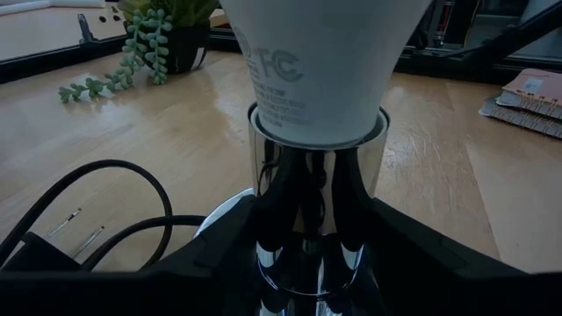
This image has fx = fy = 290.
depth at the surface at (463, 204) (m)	0.171
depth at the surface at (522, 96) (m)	0.246
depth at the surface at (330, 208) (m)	0.082
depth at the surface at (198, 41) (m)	0.349
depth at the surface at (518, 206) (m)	0.171
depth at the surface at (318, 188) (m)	0.079
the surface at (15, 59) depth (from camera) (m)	0.338
